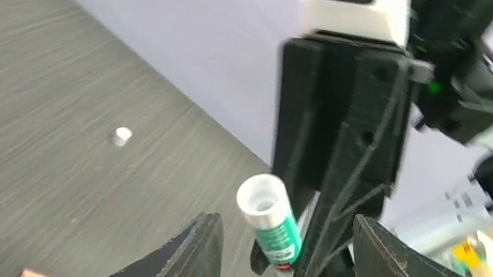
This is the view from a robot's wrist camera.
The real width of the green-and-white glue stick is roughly 17 mm.
